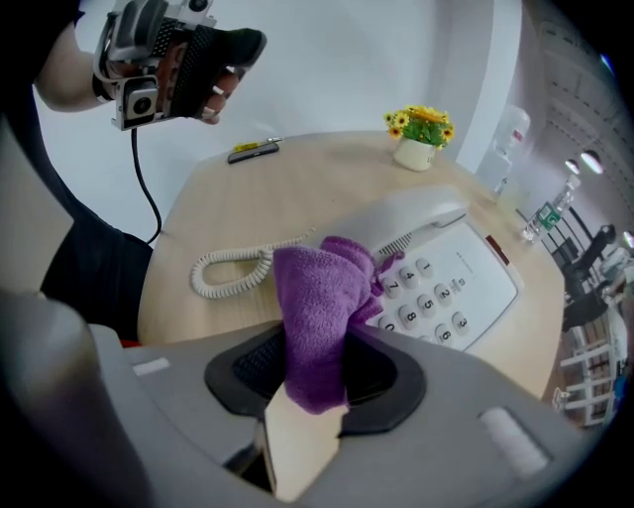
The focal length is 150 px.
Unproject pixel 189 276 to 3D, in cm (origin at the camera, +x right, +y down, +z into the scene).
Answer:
(-18.0, 3.6, 17.1)

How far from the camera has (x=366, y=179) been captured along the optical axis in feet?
0.997

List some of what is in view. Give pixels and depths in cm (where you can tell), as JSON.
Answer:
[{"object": "desk phone", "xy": [451, 283], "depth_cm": 10.6}, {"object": "coiled cord", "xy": [233, 269]}, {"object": "purple cloth", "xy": [322, 299], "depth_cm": 8.3}, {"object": "handset", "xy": [401, 223], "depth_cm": 11.3}]

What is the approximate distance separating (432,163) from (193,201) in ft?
2.338

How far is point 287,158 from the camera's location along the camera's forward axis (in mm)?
385

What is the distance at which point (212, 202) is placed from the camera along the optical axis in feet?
0.888

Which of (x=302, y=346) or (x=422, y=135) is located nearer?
(x=302, y=346)

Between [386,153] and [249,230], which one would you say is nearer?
[249,230]

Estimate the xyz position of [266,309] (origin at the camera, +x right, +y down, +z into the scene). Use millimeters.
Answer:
(-54, 62, 147)

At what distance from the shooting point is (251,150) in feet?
1.401

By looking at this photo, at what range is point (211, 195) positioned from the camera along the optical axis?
0.288 meters

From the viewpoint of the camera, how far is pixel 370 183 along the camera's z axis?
0.295 meters

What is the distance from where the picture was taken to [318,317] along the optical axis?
7.9 centimetres

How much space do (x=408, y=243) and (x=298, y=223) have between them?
15.2cm

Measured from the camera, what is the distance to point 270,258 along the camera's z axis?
0.156m

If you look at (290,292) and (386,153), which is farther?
(386,153)

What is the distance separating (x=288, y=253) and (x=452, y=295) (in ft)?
0.461
